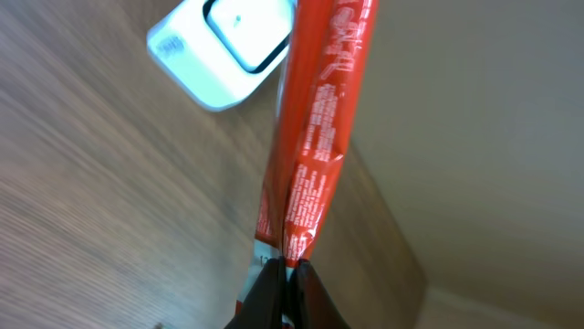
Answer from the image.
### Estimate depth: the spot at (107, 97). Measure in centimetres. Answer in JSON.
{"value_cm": 24.6}

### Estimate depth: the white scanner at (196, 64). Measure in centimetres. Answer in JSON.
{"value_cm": 25.0}

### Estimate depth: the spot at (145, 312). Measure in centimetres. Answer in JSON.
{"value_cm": 27.5}

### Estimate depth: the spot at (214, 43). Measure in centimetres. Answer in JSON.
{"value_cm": 24.5}

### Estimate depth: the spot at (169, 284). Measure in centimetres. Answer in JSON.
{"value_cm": 29.0}

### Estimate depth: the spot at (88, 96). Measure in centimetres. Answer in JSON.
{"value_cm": 23.7}

